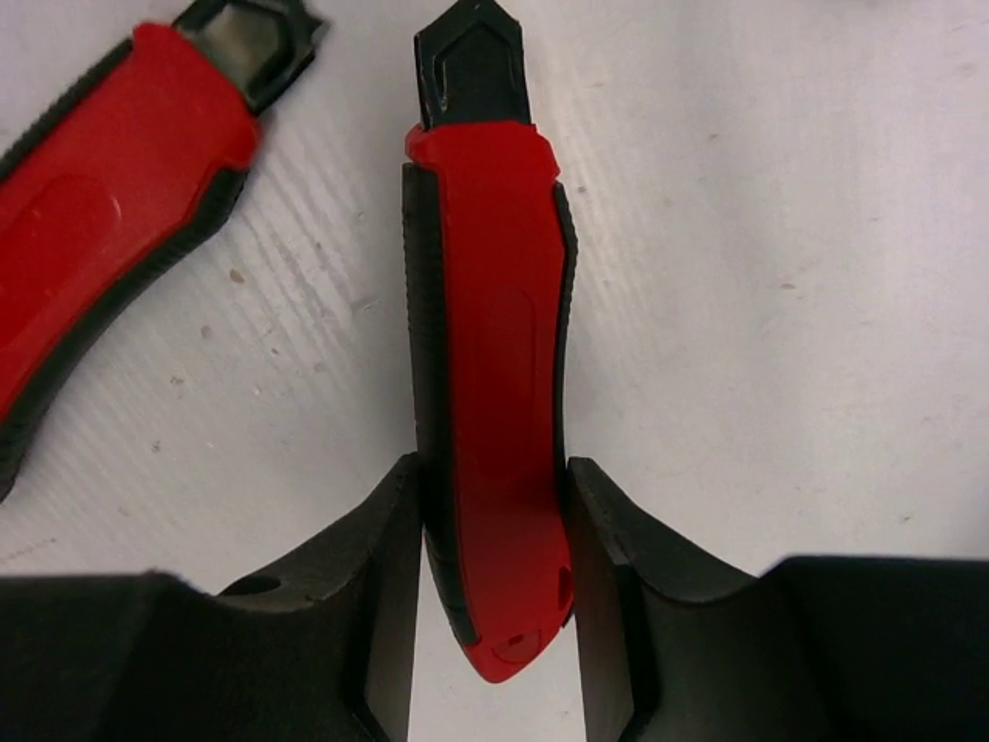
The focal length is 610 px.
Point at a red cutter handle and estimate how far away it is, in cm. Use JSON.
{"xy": [489, 231], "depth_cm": 10.9}
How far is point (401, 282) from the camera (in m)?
0.143
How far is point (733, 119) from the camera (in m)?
0.135
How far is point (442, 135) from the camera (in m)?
0.103
